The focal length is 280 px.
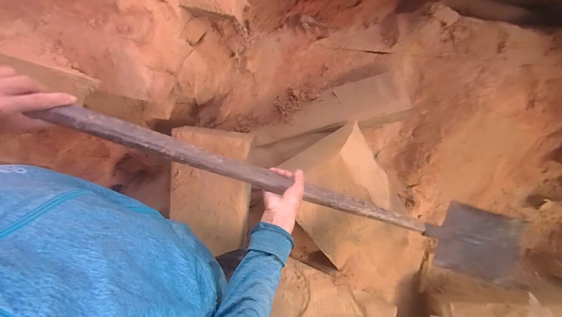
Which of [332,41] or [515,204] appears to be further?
[515,204]

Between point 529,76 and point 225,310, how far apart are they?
3.865 feet

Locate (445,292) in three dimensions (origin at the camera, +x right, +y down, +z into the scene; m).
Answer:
(0.665, 0.537, 1.111)

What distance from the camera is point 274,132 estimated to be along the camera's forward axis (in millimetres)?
1034

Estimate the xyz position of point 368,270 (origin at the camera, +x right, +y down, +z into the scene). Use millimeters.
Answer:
(337, 431, 1061)

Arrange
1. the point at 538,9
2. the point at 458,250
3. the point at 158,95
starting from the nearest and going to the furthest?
the point at 158,95
the point at 458,250
the point at 538,9

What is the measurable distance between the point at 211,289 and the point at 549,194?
144.6 centimetres

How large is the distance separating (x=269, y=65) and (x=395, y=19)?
48.0 centimetres

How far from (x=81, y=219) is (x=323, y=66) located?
941mm

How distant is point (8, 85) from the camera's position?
1.154 feet

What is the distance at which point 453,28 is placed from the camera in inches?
36.94

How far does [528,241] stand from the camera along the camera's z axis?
1206 millimetres

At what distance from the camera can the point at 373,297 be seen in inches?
41.77

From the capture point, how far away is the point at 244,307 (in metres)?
0.393

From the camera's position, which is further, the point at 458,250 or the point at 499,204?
the point at 499,204

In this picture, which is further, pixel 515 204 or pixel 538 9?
pixel 515 204

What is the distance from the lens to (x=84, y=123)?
399 millimetres

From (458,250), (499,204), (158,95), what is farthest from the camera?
(499,204)

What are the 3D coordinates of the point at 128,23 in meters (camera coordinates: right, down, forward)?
(-0.410, -0.363, 0.740)

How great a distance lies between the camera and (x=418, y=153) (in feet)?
3.471

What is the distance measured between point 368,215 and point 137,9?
0.804 meters

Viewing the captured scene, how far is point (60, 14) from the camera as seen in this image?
732mm

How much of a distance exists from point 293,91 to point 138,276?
906 millimetres
